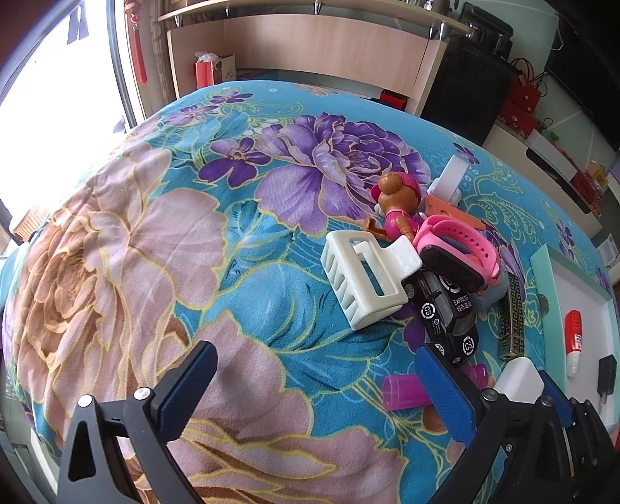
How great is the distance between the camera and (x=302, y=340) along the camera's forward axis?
129mm

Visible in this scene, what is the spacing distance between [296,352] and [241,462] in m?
0.071

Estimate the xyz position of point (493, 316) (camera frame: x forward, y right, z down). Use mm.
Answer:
(154, 148, 36)

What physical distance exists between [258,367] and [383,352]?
71 mm

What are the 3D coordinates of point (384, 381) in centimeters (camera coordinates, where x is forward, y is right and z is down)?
(12.0, 3.9, 6.0)

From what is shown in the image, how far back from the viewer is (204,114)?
24.7cm

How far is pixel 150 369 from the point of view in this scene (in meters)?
0.108

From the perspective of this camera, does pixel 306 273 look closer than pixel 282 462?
No

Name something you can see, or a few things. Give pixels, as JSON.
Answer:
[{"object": "cube", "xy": [518, 376]}]

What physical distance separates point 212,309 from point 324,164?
162mm

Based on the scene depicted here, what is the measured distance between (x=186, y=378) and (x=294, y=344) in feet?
0.206

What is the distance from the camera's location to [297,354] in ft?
0.408

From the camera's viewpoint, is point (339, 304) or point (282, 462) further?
point (339, 304)

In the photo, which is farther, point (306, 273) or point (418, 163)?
point (418, 163)

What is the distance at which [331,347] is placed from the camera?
5.06 inches

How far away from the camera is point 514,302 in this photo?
0.146 m

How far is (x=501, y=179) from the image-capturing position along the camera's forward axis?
10.05 inches

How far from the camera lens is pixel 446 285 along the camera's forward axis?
0.128 metres
